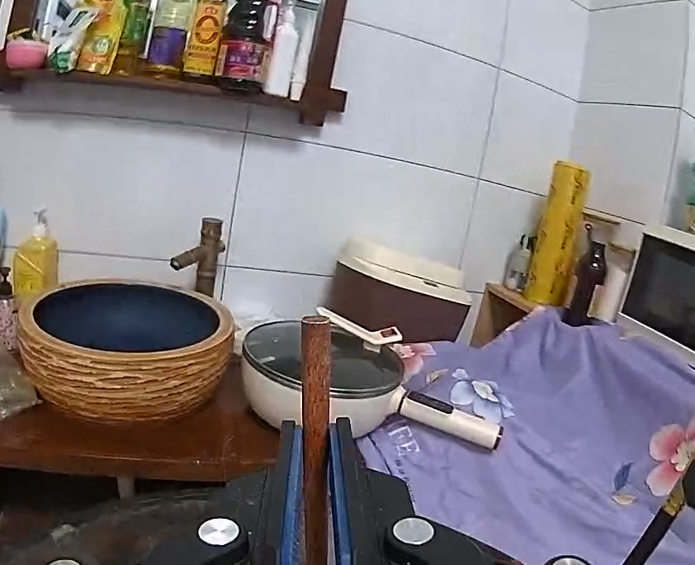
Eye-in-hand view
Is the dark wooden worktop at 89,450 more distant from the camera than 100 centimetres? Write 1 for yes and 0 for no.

0

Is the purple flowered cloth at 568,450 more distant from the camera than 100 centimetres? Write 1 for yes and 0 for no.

0

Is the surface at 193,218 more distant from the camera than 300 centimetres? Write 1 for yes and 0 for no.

0

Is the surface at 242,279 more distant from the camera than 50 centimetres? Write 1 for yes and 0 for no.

1

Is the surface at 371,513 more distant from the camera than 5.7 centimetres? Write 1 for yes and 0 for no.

1

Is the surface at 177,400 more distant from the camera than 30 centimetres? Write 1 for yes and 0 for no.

1

